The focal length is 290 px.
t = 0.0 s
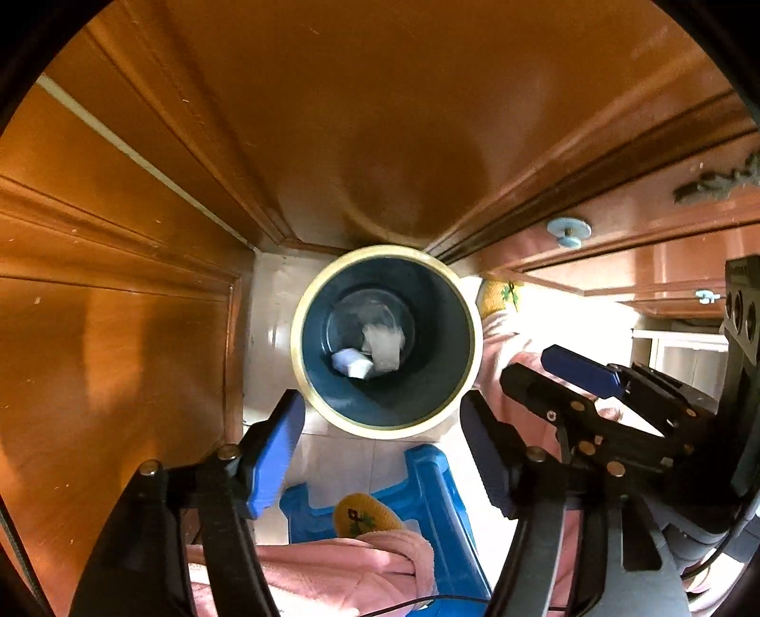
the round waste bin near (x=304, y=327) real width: 237 mm
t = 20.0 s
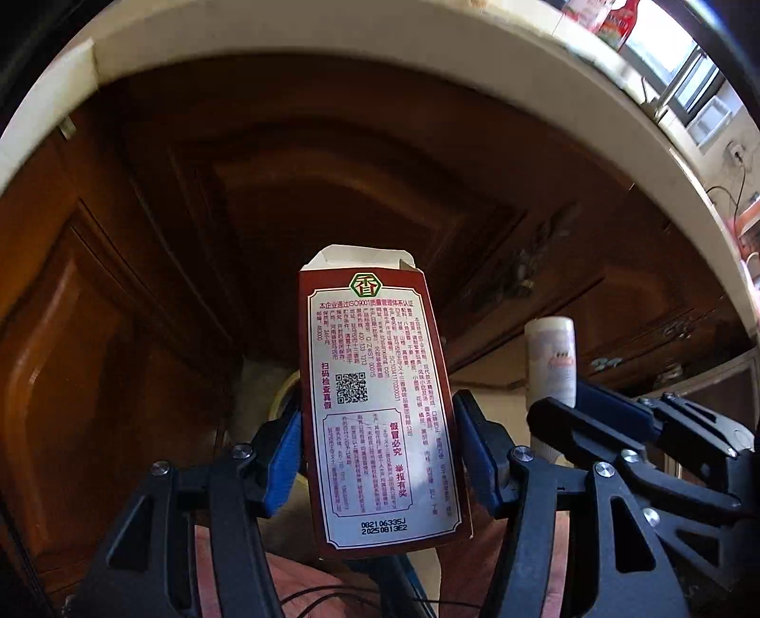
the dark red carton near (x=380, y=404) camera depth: 95 mm
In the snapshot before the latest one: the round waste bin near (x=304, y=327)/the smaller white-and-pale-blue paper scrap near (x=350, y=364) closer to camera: the round waste bin
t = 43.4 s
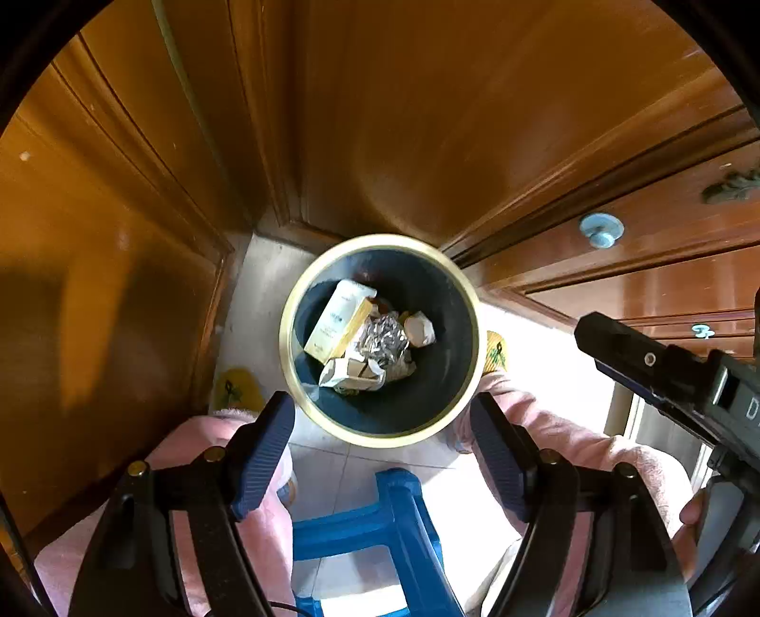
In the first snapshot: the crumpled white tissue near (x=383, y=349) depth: 564 mm
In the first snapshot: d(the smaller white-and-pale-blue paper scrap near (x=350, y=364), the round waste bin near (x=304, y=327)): 179 mm
